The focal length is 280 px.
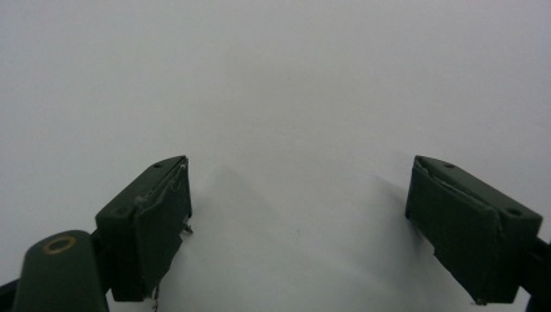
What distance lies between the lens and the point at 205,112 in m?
0.124

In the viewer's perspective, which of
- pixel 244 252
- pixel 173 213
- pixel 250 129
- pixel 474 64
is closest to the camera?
pixel 173 213

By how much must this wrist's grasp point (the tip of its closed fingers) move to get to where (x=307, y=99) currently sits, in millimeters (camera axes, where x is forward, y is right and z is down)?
(15, 6, -34)

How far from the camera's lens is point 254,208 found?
0.337 ft

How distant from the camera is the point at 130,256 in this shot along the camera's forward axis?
5.7 cm

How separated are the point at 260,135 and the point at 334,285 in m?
0.062

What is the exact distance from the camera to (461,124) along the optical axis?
12.2 cm

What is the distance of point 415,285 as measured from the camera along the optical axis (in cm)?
9.0

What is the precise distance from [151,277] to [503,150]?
137 mm

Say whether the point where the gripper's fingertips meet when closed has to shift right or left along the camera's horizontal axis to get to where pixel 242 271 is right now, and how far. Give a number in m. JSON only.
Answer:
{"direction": "left", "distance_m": 0.020}

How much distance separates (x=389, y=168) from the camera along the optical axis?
110 millimetres

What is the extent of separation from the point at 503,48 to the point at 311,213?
138 millimetres

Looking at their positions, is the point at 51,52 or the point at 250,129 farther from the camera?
the point at 51,52

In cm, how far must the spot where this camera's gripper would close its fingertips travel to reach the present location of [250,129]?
2.8

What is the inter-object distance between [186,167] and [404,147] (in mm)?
86

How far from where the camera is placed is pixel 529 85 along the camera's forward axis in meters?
0.134

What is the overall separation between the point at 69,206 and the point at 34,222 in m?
0.012

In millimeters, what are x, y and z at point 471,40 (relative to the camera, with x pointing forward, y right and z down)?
(148, 104, -61)

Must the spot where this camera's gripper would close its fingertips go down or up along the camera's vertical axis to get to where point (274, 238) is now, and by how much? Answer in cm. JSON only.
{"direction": "down", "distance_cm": 2.0}

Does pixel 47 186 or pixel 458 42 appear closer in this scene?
pixel 47 186

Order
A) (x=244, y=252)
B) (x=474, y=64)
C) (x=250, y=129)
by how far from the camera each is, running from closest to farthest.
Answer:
1. (x=244, y=252)
2. (x=250, y=129)
3. (x=474, y=64)

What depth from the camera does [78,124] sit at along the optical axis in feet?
0.400

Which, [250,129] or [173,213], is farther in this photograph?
[250,129]

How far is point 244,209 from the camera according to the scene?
0.336ft

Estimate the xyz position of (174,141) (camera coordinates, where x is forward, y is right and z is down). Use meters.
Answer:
(0.117, -0.041, -0.007)

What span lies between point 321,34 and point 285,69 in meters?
0.032

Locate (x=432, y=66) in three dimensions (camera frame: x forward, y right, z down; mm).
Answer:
(138, 78, -44)
